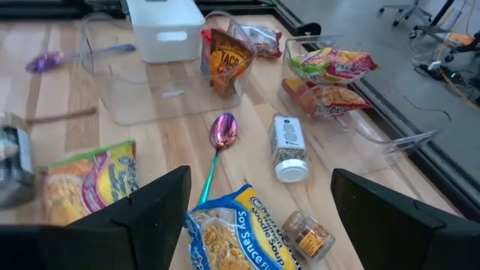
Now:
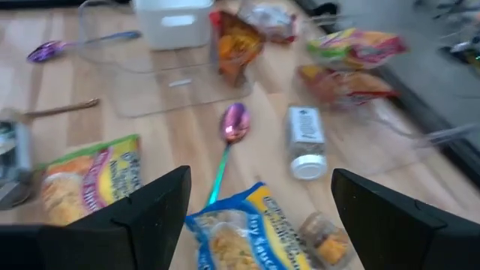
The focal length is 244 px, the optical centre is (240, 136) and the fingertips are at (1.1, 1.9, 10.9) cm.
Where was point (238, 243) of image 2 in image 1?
[227, 237]
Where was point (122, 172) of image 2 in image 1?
[120, 175]
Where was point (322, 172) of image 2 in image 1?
[304, 176]
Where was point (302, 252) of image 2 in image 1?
[284, 245]
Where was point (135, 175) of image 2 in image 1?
[132, 178]
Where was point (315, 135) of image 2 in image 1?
[297, 142]
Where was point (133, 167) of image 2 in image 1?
[130, 170]
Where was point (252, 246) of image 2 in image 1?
[240, 239]
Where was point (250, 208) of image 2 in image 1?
[238, 206]
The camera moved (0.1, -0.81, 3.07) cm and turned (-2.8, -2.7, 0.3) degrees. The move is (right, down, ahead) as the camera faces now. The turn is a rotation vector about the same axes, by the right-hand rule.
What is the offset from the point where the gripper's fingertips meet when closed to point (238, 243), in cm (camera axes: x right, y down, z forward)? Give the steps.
In image 1: (227, 237)
Lens distortion: small
With the camera's turn undone = (227, 237) rotated by (2.8, 2.7, -0.3) degrees = (239, 223)
Disparity in y = 223 - 243 = -20 px
Pixels from centre = 223 - 136 = 87 px
Depth = (focal length * move down - pixels from centre * move ahead) / disparity = (244 * (-0.81) - 87 * 3.07) / (-20) = (-197.64 - 267.09) / (-20) = -464.73 / (-20) = 23.2 cm
Right of the camera: about -0.3 cm
Down from the camera: about 10.3 cm
Offset = (right, down, depth) - fingertips = (-0.3, 10.3, 23.2) - (1.1, 1.9, 10.9) = (-1.4, 8.4, 12.3) cm
Would closing now pinch that exact spot? no
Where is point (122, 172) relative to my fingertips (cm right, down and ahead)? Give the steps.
In image 1: (120, 175)
Lens distortion: small
With the camera's turn undone = (120, 175) rotated by (2.8, 2.7, -0.3) degrees = (135, 163)
Disparity in x = 135 - 122 = 13 px
Pixels from centre = 135 - 240 = -105 px
Depth = (focal length * move right - pixels from centre * move ahead) / disparity = (244 * 0.1 - (-105) * 3.07) / 13 = (24.4 - (-322.35)) / 13 = 346.75 / 13 = 26.7 cm
Right of the camera: about -13.0 cm
Down from the camera: about 4.0 cm
Offset = (right, down, depth) - fingertips = (-13.0, 4.0, 26.7) - (1.1, 1.9, 10.9) = (-14.1, 2.1, 15.8) cm
Would closing now pinch that exact spot? no
